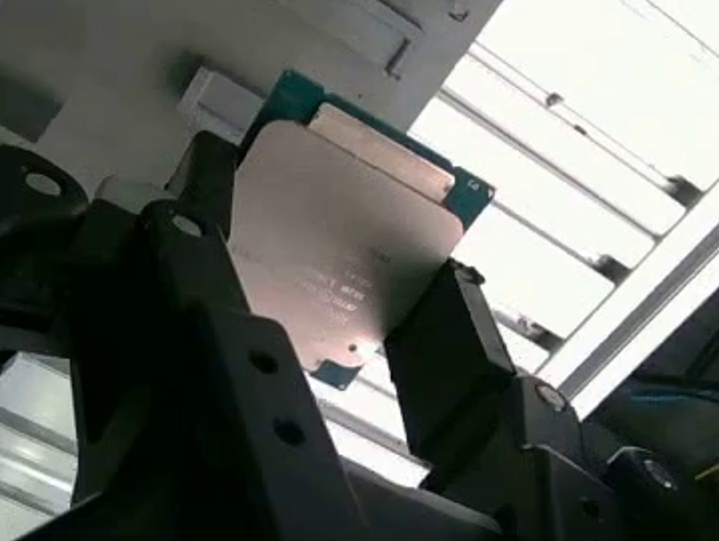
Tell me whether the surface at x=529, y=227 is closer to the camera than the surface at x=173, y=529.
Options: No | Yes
No

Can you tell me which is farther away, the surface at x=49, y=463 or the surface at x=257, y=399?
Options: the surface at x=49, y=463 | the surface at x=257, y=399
the surface at x=49, y=463

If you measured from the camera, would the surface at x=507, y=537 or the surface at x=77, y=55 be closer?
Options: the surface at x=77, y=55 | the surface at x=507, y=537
the surface at x=507, y=537

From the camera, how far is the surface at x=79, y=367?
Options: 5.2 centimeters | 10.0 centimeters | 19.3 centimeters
10.0 centimeters

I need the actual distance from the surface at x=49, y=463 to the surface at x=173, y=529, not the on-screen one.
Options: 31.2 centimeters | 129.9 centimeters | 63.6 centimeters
31.2 centimeters

